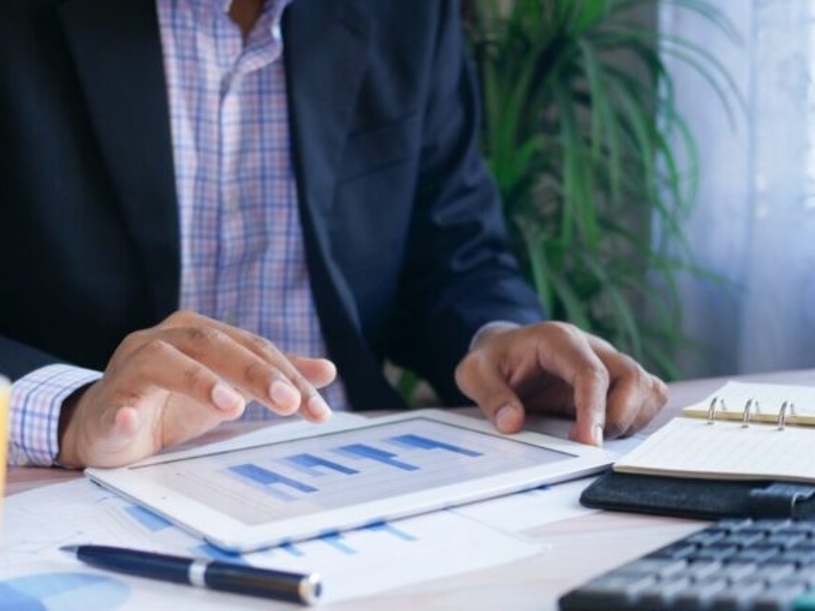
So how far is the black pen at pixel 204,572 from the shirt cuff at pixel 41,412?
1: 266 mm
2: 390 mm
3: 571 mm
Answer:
1
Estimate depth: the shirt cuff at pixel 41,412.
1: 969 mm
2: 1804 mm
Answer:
1
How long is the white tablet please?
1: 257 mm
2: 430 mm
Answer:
1
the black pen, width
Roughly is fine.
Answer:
11 mm
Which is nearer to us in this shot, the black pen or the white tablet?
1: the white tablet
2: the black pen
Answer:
2
